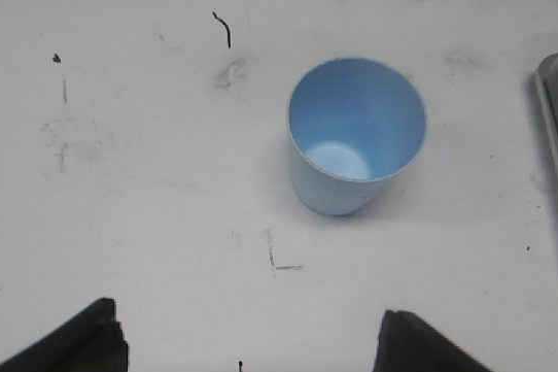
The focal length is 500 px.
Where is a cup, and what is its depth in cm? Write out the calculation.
Location: (356, 119)
Edge pixels: (356, 58), (356, 209)
Apparent span = 209 − 58 = 151 px
Physical span ≈ 8.9 cm
Distance = focal length × physical span / apparent span = 500 × 8.9 / 151 = 29.5 cm
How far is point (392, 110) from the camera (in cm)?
30.1
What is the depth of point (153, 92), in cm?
36.4
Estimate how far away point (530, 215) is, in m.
0.338
